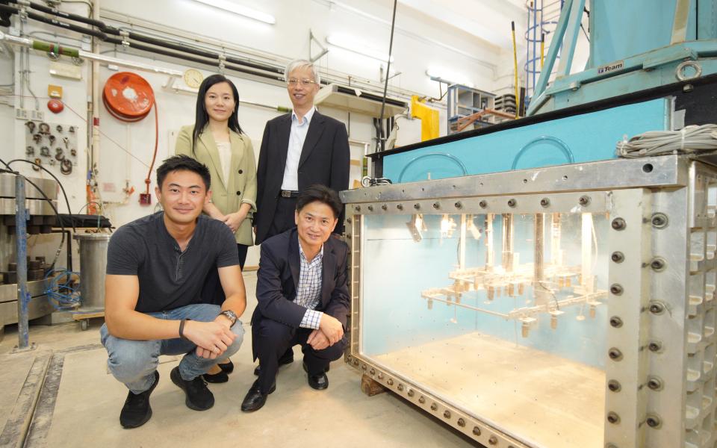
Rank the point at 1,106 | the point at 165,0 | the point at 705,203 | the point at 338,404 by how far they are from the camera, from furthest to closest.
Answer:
the point at 165,0 → the point at 1,106 → the point at 338,404 → the point at 705,203

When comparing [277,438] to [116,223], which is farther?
[116,223]

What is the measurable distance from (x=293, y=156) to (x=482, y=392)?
1222 mm

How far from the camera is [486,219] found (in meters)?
1.41

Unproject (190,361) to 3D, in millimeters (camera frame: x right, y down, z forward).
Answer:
(-604, 493, 1337)

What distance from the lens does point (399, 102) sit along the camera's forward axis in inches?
179

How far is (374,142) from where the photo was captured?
5.28m

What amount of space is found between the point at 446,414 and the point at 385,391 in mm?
440

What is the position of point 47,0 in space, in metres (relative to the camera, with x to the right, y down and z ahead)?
(-2.59, -1.86, 3.10)

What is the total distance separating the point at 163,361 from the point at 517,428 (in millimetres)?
1556

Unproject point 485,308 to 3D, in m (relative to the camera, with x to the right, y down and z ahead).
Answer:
(0.62, 0.41, 1.82)

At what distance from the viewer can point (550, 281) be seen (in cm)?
141

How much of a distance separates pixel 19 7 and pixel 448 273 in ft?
12.8

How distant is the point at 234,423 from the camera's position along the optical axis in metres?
1.24

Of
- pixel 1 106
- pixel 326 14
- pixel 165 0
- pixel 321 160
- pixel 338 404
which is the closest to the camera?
pixel 338 404

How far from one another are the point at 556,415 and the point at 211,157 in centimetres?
160

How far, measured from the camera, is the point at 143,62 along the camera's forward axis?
362 cm

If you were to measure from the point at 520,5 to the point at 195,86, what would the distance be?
4.90m

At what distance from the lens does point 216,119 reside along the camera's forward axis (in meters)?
1.65

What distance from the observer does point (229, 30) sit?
4082 mm

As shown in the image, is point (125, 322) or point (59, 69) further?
point (59, 69)

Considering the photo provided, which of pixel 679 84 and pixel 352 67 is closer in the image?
pixel 679 84

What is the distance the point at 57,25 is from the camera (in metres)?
3.09
